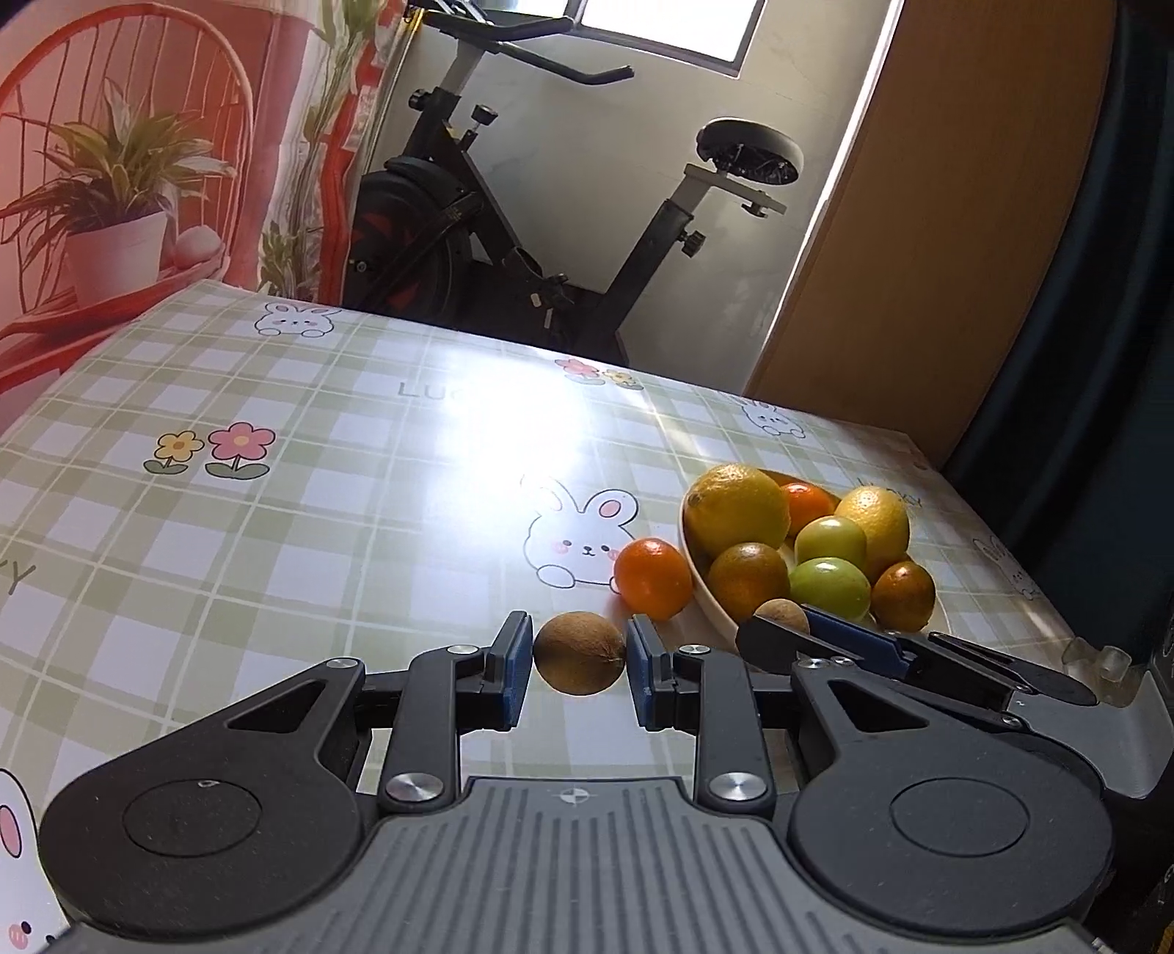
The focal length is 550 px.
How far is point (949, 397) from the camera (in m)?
0.60
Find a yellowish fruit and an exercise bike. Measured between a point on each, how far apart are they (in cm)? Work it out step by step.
Yellowish fruit: at (577, 647), depth ≈ 13.8 cm
Exercise bike: at (422, 210), depth ≈ 102.5 cm
Difference in the image plane ≈ 72.0 cm
Depth difference = 102.5 - 13.8 = 88.7 cm
Distance = sqrt(difference in the image plane^2 + depth difference^2) = sqrt(72.0^2 + 88.7^2) = 114.2 cm
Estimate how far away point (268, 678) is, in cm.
17.3
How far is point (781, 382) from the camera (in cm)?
68.5
